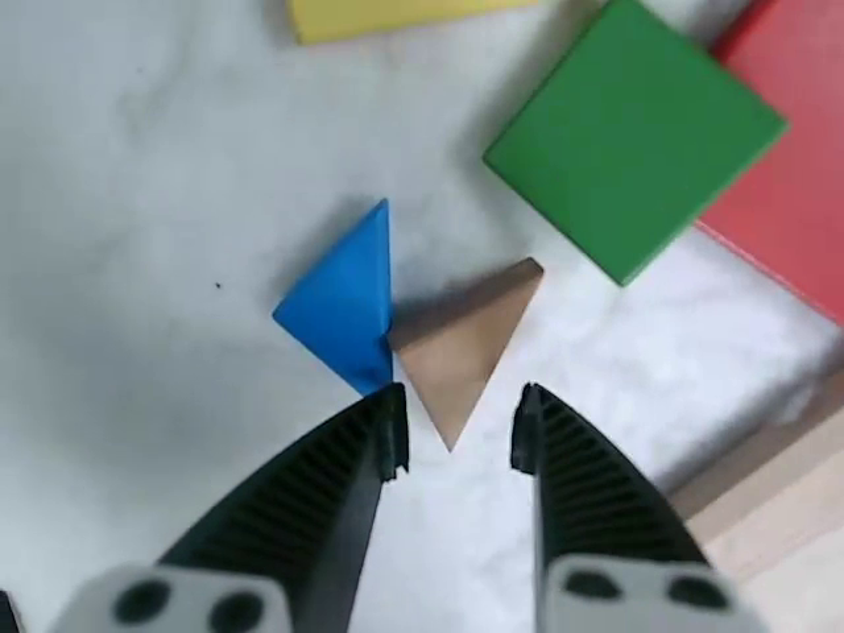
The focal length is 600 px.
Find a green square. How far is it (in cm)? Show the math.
Location: (632, 139)
Edge pixels: (555, 68), (707, 206)
Apparent size = √((707 - 555)² + (206 - 68)²) = 205 px
Physical size ≈ 4.0 cm
Distance from the camera = focal length · physical size / apparent size = 600 · 4.0 / 205 = 11.7 cm
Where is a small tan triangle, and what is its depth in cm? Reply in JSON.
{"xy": [462, 350], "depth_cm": 13.4}
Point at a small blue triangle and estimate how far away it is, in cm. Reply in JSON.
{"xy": [347, 306], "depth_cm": 13.6}
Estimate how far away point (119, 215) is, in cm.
13.8
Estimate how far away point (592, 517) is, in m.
0.090
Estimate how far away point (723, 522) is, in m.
0.162
